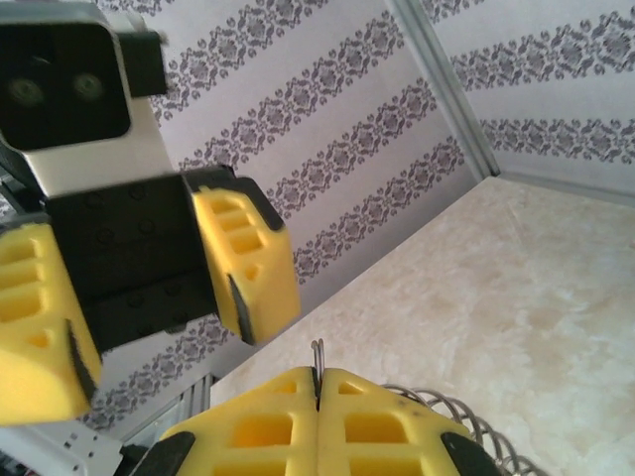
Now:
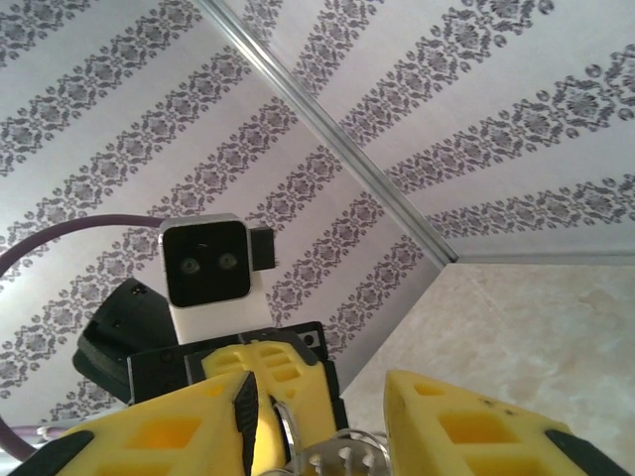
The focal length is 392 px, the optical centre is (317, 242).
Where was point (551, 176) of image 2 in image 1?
out of view
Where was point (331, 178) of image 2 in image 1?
[389, 55]
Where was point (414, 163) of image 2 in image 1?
[491, 55]
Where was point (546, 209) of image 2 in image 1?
[628, 141]
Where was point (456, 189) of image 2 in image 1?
[530, 97]
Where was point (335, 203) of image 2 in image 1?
[387, 86]
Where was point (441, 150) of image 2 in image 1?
[531, 45]
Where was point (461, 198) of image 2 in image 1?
[531, 108]
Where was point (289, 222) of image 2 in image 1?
[332, 97]
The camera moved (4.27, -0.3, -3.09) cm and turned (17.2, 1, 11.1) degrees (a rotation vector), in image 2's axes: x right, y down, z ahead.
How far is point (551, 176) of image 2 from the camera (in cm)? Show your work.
In image 1: out of view, so can't triangulate
Depth by eye ~ 50.9 cm
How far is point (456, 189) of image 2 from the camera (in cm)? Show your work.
In image 1: (530, 97)
Lens distortion: small
With the camera's turn undone = (530, 97) rotated by (-17.2, -1, -11.1) degrees = (488, 187)
Shift in x = 488 - 456 = 32 px
Pixels from centre = 488 - 317 = 171 px
Depth = (focal length * move right - pixels from centre * move ahead) / shift = (392 * 4.27 - 171 * (-3.09)) / 32 = (1673.84 - (-528.39)) / 32 = 2202.23 / 32 = 68.8 cm
